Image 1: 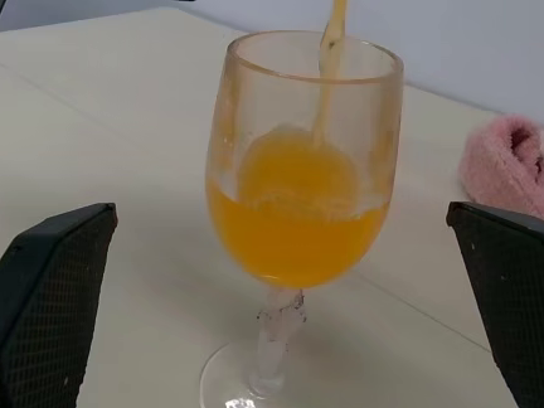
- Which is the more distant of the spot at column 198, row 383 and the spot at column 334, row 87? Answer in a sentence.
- Between the spot at column 198, row 383 and the spot at column 334, row 87, the greater distance from the camera belongs to the spot at column 198, row 383.
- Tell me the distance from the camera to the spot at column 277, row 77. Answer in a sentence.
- From where the picture was taken, the spot at column 277, row 77 is about 15.6 centimetres away.
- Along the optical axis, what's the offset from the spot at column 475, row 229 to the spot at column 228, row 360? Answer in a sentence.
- Along the optical axis, the spot at column 228, row 360 is offset behind the spot at column 475, row 229 by 17.1 centimetres.
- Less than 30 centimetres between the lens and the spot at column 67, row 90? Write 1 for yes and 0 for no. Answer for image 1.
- 0
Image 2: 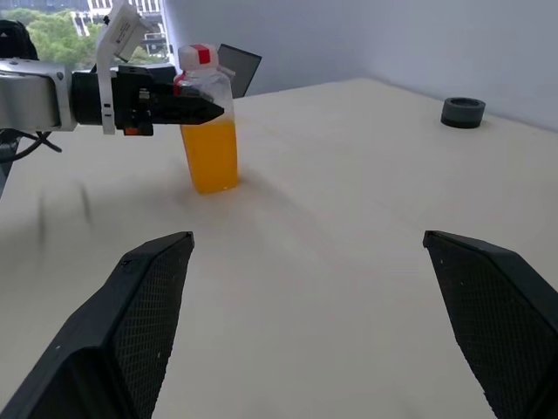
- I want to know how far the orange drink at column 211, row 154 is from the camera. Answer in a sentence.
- In this image, the depth of the orange drink at column 211, row 154 is roughly 39.0 centimetres.
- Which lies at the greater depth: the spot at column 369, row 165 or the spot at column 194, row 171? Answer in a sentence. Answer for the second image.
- Given the spot at column 369, row 165 and the spot at column 194, row 171, the farther one from the lens is the spot at column 369, row 165.
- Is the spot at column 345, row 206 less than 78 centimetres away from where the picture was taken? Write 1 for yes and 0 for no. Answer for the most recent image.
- 1
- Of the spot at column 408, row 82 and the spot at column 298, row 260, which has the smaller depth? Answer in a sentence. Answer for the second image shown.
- Measured from the camera, the closer of the spot at column 408, row 82 and the spot at column 298, row 260 is the spot at column 298, row 260.
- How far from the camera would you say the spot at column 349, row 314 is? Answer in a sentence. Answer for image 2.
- The spot at column 349, row 314 has a depth from the camera of 25.4 centimetres.
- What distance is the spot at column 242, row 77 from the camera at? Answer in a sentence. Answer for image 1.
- In camera coordinates, the spot at column 242, row 77 has a depth of 16.4 centimetres.
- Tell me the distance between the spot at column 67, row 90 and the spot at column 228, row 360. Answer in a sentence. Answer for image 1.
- The spot at column 228, row 360 lies at a distance from the spot at column 67, row 90 of about 39.7 centimetres.
